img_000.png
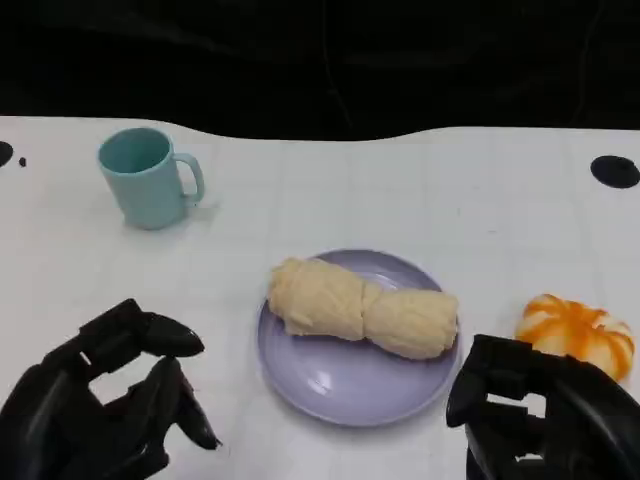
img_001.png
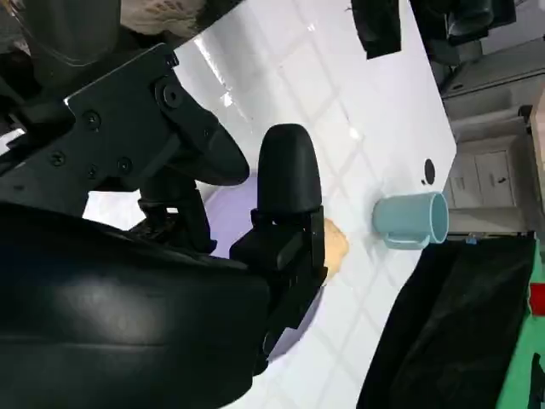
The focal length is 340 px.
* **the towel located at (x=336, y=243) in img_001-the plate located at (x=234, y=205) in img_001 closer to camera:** the plate
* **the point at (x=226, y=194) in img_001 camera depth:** 34.3 cm
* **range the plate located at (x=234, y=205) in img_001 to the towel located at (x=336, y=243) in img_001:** 13.9 cm
